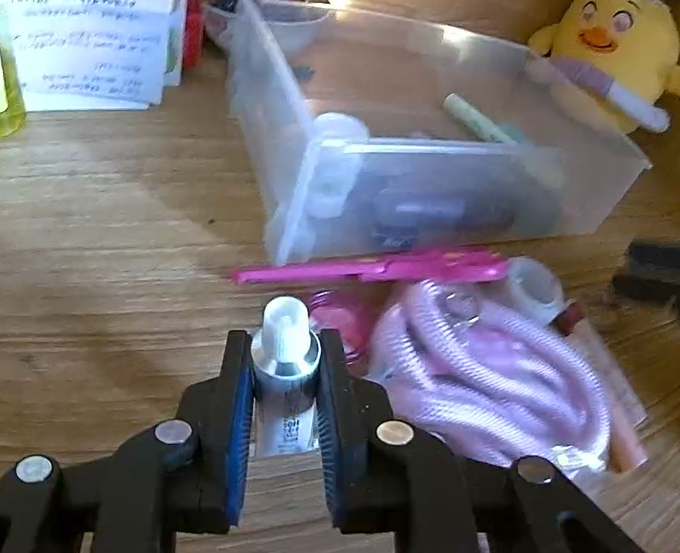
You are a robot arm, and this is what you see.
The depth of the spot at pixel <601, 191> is 0.268 m.
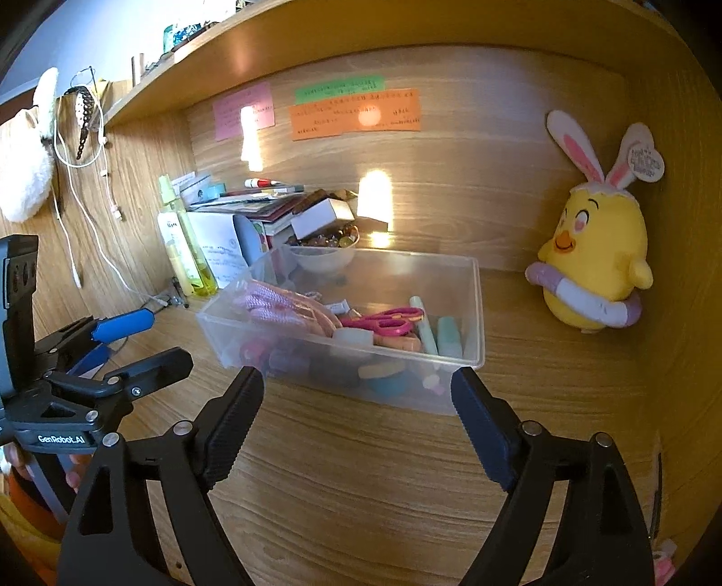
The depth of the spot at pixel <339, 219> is 0.386 m.
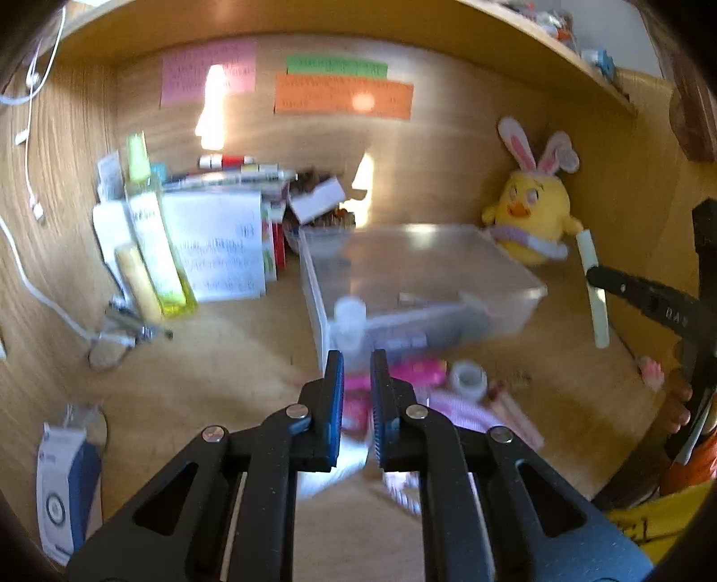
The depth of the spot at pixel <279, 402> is 0.220 m.
